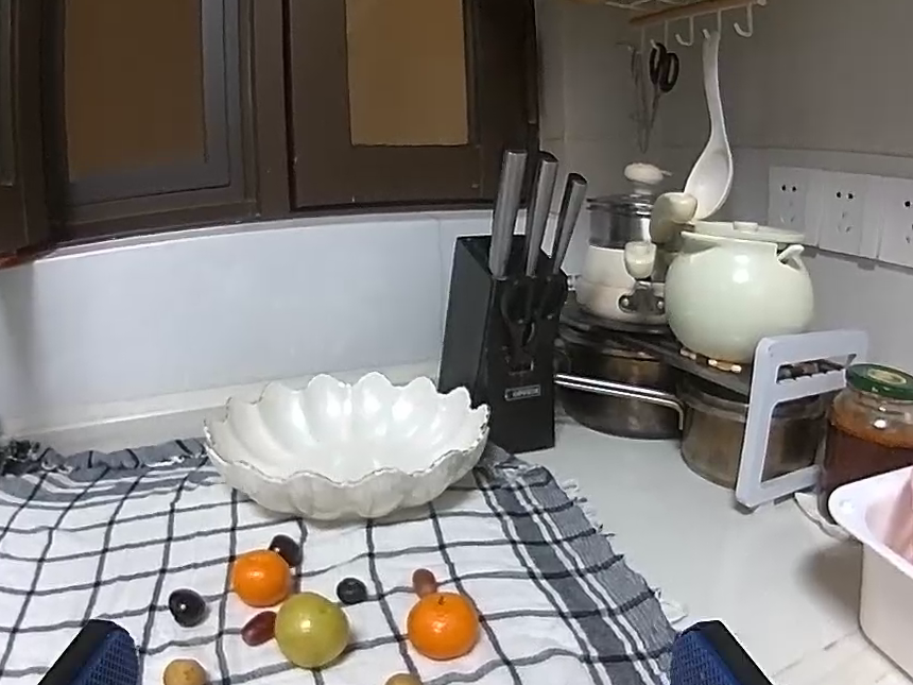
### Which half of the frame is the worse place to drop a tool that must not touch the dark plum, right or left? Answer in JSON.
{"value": "left"}

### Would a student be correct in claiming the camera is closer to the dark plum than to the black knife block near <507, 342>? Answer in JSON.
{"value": "yes"}

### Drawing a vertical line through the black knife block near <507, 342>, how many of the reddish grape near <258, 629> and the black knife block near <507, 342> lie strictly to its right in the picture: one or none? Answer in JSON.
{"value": "none"}

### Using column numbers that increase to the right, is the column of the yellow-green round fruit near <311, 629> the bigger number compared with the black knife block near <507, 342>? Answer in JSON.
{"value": "no"}

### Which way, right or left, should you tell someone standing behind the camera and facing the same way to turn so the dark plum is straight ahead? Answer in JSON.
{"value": "left"}

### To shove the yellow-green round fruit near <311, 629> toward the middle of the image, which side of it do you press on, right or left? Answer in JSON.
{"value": "left"}

